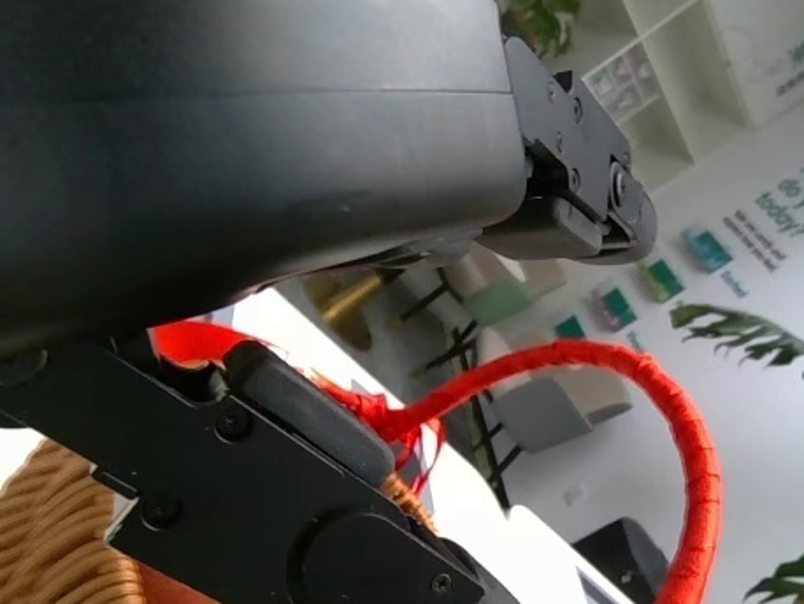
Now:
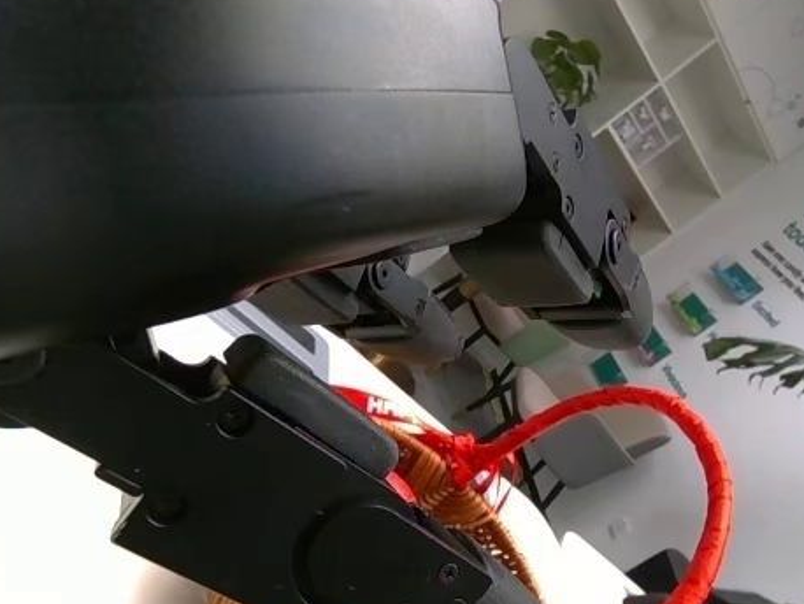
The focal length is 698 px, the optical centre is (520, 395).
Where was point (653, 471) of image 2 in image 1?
[613, 439]
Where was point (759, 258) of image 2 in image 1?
[730, 228]
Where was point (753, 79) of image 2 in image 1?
[736, 41]
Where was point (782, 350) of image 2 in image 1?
[749, 321]
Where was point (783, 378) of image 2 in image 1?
[750, 349]
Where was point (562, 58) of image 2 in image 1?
[540, 5]
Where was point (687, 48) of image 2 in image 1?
[670, 2]
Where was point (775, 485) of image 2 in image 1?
[733, 457]
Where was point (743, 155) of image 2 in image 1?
[720, 120]
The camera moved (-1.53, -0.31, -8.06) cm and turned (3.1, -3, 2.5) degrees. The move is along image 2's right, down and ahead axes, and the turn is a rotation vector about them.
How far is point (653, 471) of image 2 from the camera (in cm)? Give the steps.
Same point in image 1: (613, 439)
Lens distortion: small
Corrected for the turn = (613, 439) rotated by (-3.1, 3, -2.5) degrees = (654, 473)
Disparity in y = 473 − 471 = 2 px, too small to triangulate
Estimated depth ≈ 333.8 cm
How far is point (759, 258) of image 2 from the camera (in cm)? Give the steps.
Same point in image 1: (730, 228)
Lens distortion: small
Corrected for the turn = (730, 228) rotated by (-3.1, 3, -2.5) degrees = (761, 255)
Disparity in y = 255 − 258 = -3 px, too small to triangulate
Estimated depth ≈ 366.6 cm
